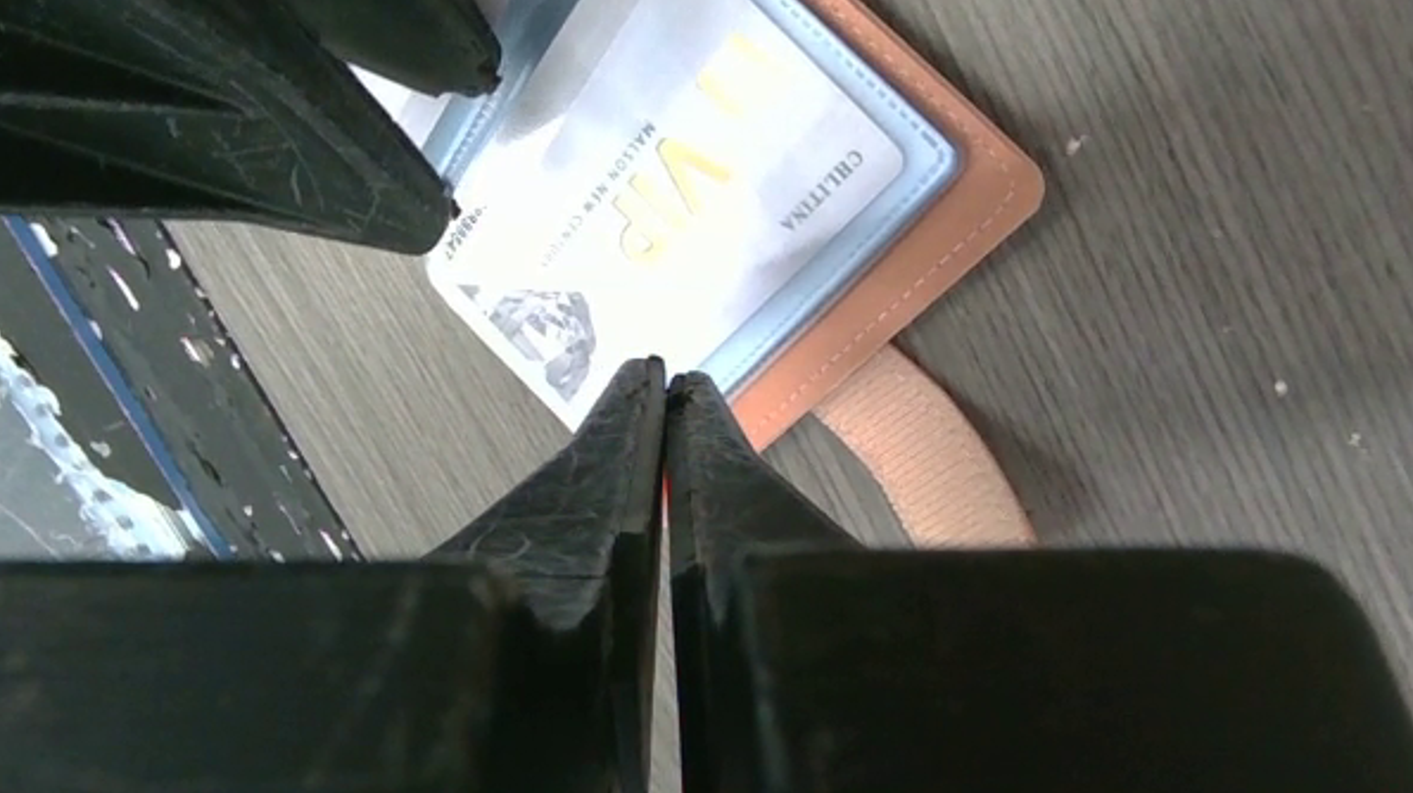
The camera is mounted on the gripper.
[request] Test: the white credit card at x=685, y=157 width greater than 2 cm? True or false?
[reply] true
[request] What's the distance to the white credit card at x=685, y=157 from the camera position? Roughly is fine. Answer in a sentence.
[reply] The distance from the camera to the white credit card at x=685, y=157 comes out to 16 cm.
